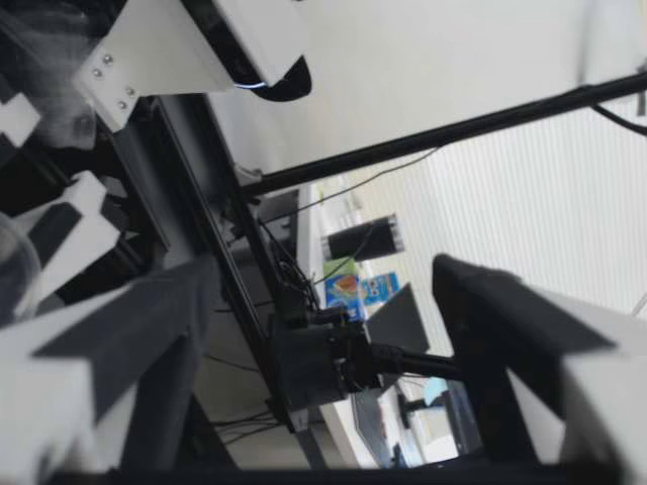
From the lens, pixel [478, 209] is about 57.3 inches away.
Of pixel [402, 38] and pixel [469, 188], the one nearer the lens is pixel [402, 38].
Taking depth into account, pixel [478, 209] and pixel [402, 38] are 27.6 inches apart.
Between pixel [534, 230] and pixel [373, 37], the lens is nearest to pixel [373, 37].
